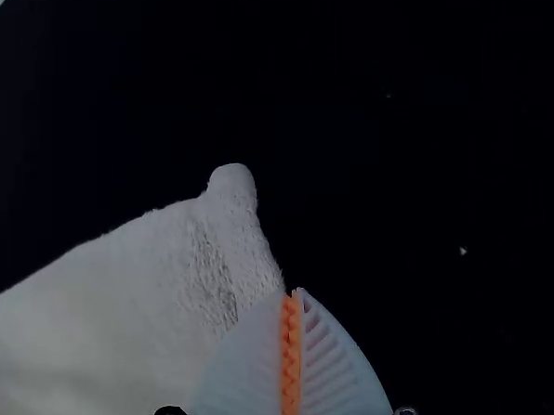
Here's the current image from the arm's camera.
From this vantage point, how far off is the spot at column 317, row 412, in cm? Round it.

It's roughly 11 cm from the lens.

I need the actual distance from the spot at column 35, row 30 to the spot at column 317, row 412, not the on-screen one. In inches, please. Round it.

Roughly 15 in.

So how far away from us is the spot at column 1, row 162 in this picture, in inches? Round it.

The spot at column 1, row 162 sits about 14 in away.

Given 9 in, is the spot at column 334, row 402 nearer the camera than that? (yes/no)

Yes

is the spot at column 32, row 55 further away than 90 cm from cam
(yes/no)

No

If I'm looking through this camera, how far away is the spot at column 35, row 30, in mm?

I'd say 360 mm.

